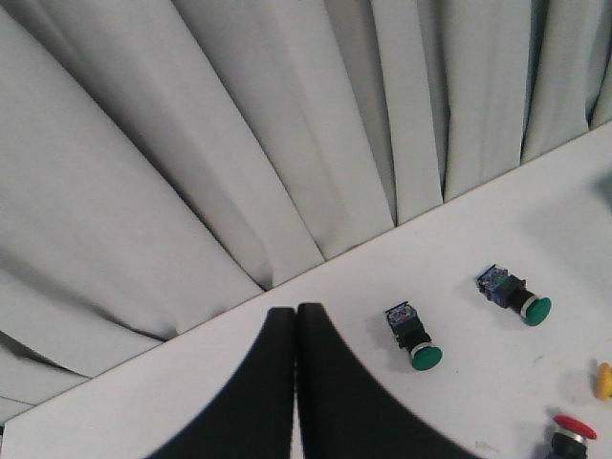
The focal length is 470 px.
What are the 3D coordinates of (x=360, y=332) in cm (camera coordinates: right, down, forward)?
(6.9, 16.0, 60.7)

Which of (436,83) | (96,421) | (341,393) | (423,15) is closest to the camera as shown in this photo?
(341,393)

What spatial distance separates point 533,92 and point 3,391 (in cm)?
80.8

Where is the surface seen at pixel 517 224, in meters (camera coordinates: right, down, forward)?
(0.291, 0.022, 0.649)

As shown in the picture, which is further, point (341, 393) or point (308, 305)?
point (308, 305)

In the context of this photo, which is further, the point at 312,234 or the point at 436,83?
the point at 312,234

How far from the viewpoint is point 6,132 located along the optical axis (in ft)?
1.267

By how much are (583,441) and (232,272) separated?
16.85 inches

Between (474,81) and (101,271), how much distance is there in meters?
0.484

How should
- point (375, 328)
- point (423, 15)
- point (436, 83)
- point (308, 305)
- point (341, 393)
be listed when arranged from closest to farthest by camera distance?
point (341, 393), point (308, 305), point (423, 15), point (436, 83), point (375, 328)

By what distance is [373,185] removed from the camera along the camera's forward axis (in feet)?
1.990

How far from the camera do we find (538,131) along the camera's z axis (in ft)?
2.189

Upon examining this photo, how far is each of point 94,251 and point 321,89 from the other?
12.07 inches

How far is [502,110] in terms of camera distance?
0.595 meters

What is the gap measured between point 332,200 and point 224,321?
9.61 inches

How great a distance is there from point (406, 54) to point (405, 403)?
0.381 meters

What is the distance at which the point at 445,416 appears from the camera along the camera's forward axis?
516 mm

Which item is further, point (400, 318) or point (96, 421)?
point (96, 421)

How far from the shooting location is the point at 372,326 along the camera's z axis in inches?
23.81

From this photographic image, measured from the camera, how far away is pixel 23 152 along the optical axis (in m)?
0.404

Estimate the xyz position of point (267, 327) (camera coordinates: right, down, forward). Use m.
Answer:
(-0.008, 0.025, 0.099)

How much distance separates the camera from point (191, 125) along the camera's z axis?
0.441 m

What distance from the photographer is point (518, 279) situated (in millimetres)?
566
